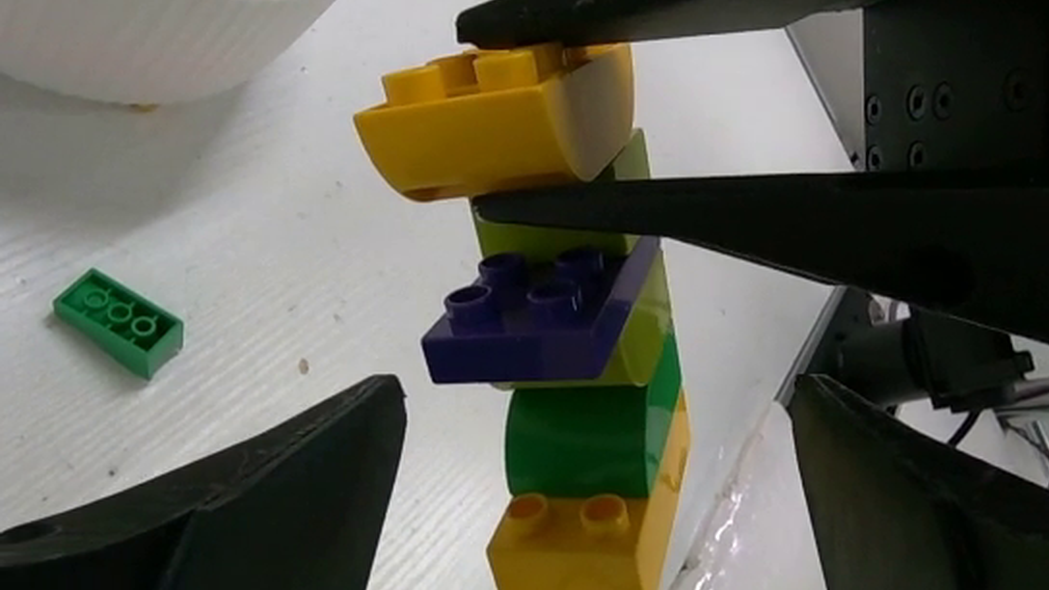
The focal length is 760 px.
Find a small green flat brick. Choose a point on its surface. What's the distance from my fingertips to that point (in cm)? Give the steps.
Where the fingertips would meet: pixel (592, 389), depth ≈ 14.9 cm
Small green flat brick: pixel (116, 321), depth ≈ 22.8 cm
Ahead = object depth - fingertip depth = 22.8 - 14.9 = 7.9 cm
Right of the fingertips ≈ -14.9 cm
Down from the fingertips ≈ -1.2 cm
Total distance = √(ahead² + right² + down²) = √(7.9² + (-14.9)² + (-1.2)²) = 16.9 cm
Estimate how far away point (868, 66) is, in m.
0.15
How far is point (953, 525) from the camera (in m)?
0.08
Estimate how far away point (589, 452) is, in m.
0.16
